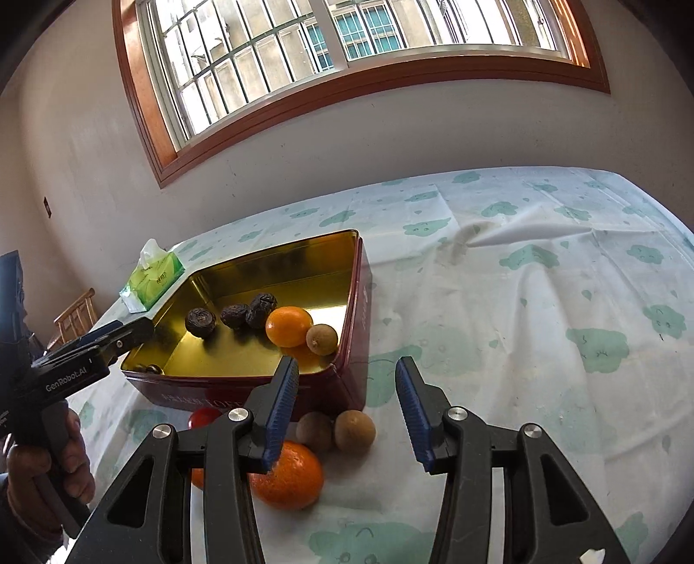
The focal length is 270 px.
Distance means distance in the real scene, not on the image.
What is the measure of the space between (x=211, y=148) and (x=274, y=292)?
674 mm

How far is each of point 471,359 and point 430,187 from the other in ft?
1.300

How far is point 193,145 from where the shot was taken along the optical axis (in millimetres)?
704

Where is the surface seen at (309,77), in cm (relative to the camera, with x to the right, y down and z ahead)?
(-10.8, -64.7, 59.5)

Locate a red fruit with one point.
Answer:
[204,419]

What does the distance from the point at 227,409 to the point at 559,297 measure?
0.270 metres

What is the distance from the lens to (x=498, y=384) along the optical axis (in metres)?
0.137

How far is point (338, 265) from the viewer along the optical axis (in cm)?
29.4

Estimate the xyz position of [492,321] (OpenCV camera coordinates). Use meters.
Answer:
(0.111, 0.020, 0.179)

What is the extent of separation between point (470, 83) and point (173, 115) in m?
1.049

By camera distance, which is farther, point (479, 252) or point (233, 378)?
point (479, 252)

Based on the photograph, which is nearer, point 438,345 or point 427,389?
point 427,389

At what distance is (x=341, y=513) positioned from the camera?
107mm

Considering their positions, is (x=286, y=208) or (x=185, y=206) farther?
(x=185, y=206)

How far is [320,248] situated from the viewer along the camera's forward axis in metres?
0.283

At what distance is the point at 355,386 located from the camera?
150 millimetres

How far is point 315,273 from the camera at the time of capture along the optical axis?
0.997 feet

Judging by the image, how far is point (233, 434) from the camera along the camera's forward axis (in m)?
0.065
